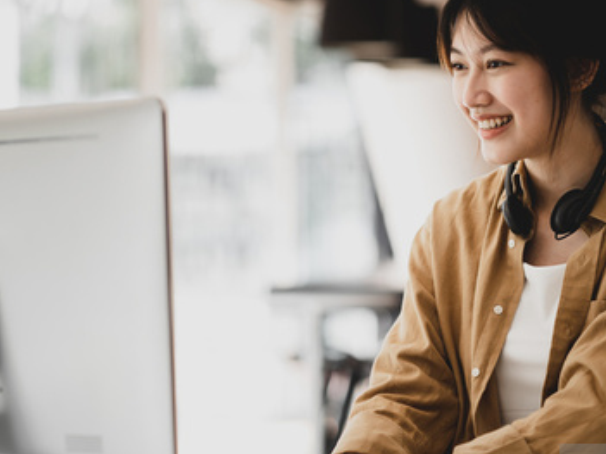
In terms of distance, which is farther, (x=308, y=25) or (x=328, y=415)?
(x=308, y=25)

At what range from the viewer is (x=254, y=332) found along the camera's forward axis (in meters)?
8.44

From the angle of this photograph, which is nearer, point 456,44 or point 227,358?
point 456,44

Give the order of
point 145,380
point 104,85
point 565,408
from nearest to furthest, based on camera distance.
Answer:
point 145,380, point 565,408, point 104,85

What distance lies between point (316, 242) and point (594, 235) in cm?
736

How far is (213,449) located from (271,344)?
217 cm

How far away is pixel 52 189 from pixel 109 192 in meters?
0.08

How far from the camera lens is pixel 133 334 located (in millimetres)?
1428

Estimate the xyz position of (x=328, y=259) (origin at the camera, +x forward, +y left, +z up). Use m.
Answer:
(9.26, -0.19, -0.24)

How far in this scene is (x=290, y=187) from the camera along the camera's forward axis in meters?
9.06

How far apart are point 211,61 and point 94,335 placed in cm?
708

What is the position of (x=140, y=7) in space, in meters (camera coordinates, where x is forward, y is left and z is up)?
(7.06, 0.89, 1.21)

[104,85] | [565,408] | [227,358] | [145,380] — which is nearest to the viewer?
[145,380]

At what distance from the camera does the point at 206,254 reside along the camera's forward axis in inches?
326

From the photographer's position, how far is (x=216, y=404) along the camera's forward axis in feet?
26.4

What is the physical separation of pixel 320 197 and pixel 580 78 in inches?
290

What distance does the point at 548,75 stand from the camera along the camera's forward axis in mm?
1869

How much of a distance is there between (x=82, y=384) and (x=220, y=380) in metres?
6.77

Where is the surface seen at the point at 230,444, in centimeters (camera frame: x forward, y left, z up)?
(671, 38, -114)

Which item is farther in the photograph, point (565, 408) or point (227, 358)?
point (227, 358)

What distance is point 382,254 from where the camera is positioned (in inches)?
375

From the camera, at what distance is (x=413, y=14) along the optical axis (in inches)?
240

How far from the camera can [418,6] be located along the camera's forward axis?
622cm
